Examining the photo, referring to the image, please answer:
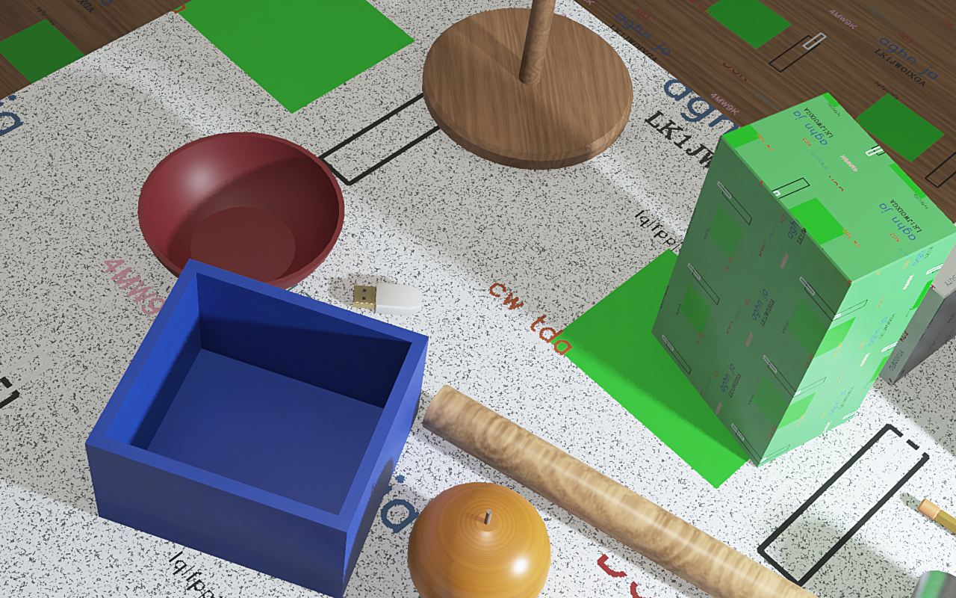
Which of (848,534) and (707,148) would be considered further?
(707,148)

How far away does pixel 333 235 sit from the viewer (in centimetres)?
78.6

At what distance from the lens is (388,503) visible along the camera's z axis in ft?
2.419

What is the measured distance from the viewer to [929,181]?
81.40 inches

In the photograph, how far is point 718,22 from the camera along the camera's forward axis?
7.262ft

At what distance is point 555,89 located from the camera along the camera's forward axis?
901 mm

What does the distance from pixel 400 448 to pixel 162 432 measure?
0.389 ft

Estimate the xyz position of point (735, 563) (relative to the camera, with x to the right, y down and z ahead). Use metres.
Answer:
(0.122, 0.126, 0.710)

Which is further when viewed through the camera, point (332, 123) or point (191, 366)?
point (332, 123)

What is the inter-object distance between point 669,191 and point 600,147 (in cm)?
4.8

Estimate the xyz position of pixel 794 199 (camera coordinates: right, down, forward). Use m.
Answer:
(0.142, -0.044, 0.672)

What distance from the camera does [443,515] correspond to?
67.3 centimetres

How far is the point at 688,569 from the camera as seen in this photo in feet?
2.340

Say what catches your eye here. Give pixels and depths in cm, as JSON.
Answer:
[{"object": "box", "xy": [798, 275], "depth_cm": 67.8}, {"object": "USB stick", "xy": [388, 298], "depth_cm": 80.2}]

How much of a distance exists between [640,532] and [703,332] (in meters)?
0.114

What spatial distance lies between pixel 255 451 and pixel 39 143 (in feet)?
0.788

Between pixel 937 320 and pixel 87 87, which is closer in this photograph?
pixel 937 320

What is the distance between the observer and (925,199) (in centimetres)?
68.1
